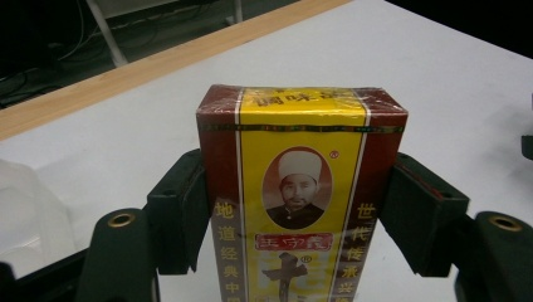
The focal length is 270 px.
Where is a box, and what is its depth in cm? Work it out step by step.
Pixel: (298, 144)
Endpoints: (208, 193), (384, 193)
Size in the image = 384 - 208 = 176 px
Actual size ≈ 5.6 cm
Depth = focal length * actual size / size in the image = 270 * 5.6 / 176 = 8.6 cm
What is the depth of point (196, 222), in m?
0.08
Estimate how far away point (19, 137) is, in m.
0.29
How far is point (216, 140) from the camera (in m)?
0.08
